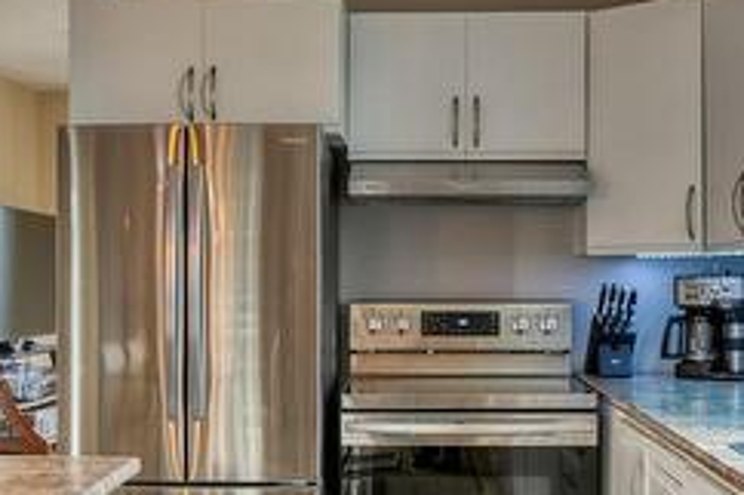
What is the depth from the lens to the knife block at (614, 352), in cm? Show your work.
Edge pixels: (586, 356), (634, 356)
Real size across the view ≈ 15.2 cm
Apparent size = 634 - 586 = 48 px
Focal length ≈ 1070 px
Depth = focal length * real size / apparent size = 1070 * 15.2 / 48 = 338.8 cm
